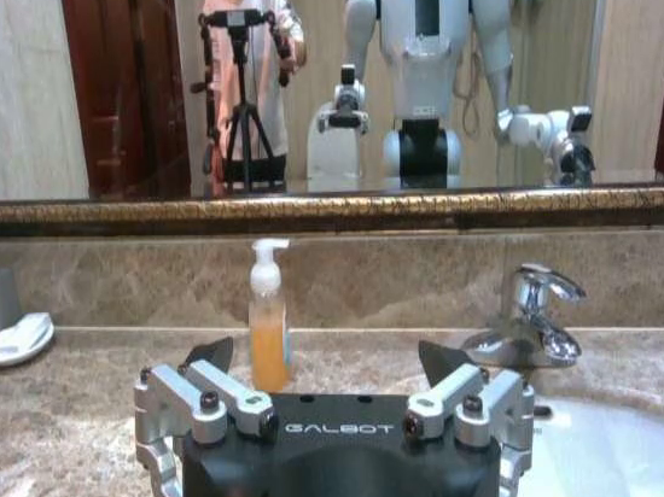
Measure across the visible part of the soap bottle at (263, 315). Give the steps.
True size ≈ 5.2 cm
Edge pixels: (249, 315), (285, 315)
Size in the image = 285 − 249 = 36 px
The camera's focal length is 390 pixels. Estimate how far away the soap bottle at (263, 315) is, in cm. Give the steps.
Distance from the camera = focal length × true size ÷ size in the image = 390 × 5.2 ÷ 36 = 56.3 cm
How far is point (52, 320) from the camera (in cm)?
74.4
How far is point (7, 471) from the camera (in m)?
0.47
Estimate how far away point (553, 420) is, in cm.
52.2
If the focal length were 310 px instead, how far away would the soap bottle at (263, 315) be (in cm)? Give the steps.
Distance from the camera = focal length × true size ÷ size in the image = 310 × 5.2 ÷ 36 = 44.8 cm
